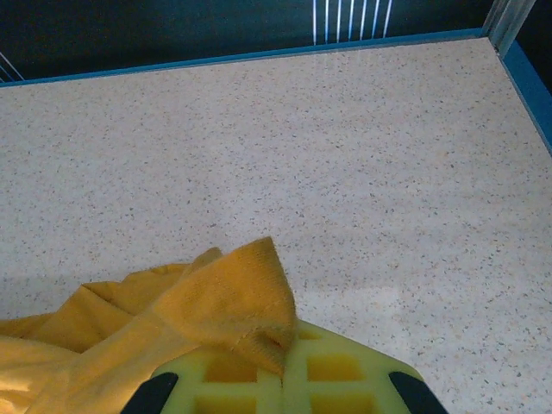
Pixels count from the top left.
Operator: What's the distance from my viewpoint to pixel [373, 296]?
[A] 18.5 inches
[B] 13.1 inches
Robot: [B] 13.1 inches
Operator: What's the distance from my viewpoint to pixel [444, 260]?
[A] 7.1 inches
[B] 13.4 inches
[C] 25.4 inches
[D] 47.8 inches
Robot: [B] 13.4 inches
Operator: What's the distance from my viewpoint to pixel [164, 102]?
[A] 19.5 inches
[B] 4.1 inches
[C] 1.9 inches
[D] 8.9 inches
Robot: [A] 19.5 inches
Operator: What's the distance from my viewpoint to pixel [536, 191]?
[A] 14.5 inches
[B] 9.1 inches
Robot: [A] 14.5 inches
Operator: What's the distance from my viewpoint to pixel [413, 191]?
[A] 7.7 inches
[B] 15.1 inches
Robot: [B] 15.1 inches
